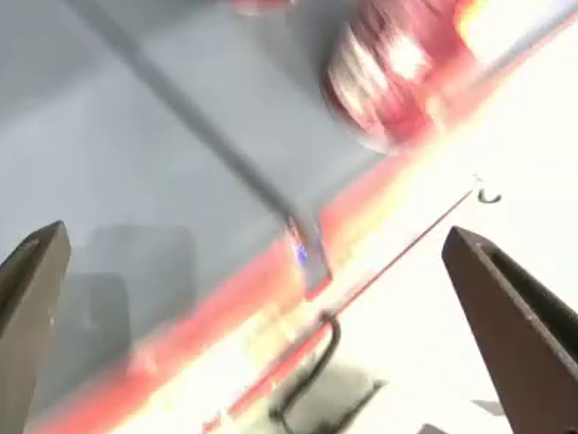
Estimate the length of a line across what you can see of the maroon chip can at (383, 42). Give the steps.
Real size ≈ 5.2 cm
Opposite edges: (347, 25), (451, 75)
Apparent size = √((451 − 347)² + (75 − 25)²) = 115 px
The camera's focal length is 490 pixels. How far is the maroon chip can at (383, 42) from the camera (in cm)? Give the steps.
Depth = focal length × real size ÷ apparent size = 490 × 5.2 ÷ 115 = 22.2 cm
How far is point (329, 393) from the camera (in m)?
1.143
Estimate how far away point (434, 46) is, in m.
0.200
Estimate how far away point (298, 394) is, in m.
1.120
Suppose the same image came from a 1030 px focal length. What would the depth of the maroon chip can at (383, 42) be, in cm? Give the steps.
Depth = focal length × real size ÷ apparent size = 1030 × 5.2 ÷ 115 = 46.6 cm
